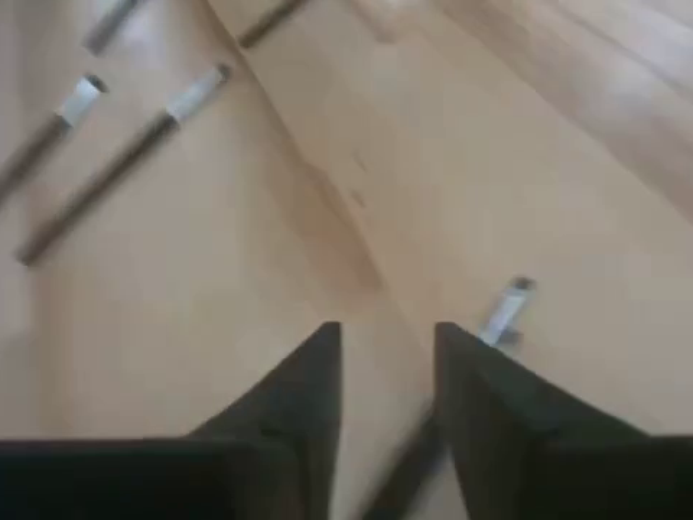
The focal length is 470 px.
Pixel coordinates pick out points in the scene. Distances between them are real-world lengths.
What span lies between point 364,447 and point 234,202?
0.404ft

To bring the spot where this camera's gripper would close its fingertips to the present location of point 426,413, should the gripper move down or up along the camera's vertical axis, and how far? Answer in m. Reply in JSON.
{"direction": "down", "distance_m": 0.031}

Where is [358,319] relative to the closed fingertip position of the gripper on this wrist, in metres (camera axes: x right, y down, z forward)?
(-0.006, 0.003, 0.065)

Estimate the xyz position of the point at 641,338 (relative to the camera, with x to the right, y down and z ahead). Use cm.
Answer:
(9.7, 2.6, 15.3)

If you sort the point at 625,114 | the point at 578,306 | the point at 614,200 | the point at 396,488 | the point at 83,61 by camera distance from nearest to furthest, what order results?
the point at 396,488 < the point at 578,306 < the point at 614,200 < the point at 625,114 < the point at 83,61

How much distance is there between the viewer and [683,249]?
0.167m

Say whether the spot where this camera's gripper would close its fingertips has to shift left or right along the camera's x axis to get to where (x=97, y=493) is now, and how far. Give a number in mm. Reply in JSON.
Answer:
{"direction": "left", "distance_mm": 29}

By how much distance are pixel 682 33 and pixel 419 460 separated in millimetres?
237

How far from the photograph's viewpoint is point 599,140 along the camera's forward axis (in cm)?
20.0

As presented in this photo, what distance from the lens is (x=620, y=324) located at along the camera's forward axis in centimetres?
15.7

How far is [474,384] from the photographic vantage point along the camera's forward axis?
80 millimetres

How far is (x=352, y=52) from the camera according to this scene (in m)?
0.263

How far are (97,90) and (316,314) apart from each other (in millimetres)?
218

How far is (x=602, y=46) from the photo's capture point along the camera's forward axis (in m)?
0.231

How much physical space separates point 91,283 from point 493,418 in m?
0.189

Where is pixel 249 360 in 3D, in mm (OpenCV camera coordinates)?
(-36, 37, 173)

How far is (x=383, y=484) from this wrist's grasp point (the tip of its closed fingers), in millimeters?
60

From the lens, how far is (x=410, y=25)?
0.881 ft

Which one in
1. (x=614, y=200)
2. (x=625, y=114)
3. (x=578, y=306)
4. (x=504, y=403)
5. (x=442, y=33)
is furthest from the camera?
(x=442, y=33)

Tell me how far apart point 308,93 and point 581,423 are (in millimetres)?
224

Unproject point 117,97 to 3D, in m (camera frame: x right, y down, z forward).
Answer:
(-0.137, -0.097, 0.279)

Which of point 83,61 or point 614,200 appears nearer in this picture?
point 614,200

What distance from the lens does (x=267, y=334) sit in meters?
0.177

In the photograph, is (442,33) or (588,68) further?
(442,33)

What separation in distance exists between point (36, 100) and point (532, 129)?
0.294m

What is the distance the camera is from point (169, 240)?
21.1 centimetres

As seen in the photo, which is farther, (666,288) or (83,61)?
(83,61)
